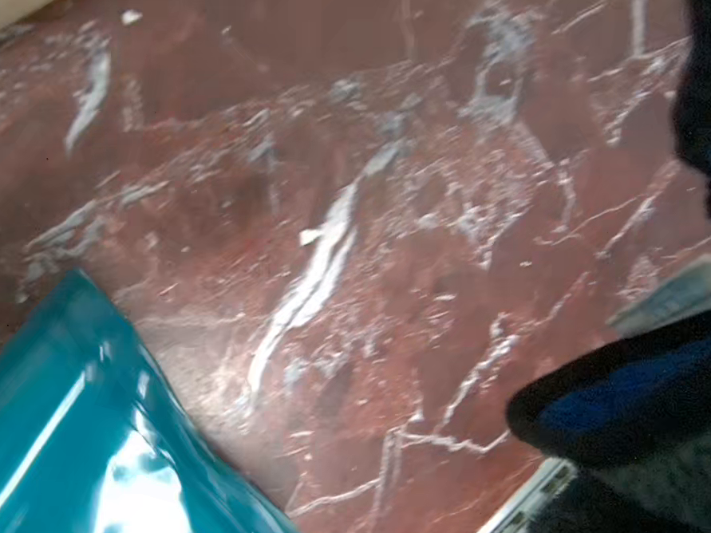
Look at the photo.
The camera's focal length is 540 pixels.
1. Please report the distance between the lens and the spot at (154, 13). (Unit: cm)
about 18.5 centimetres
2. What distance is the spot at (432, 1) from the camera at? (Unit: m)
about 0.250 metres
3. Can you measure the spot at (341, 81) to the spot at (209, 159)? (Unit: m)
about 0.063 metres
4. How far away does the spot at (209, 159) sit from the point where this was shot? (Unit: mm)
about 202 millimetres
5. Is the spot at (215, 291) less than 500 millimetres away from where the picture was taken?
yes
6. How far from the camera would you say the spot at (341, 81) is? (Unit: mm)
about 230 millimetres
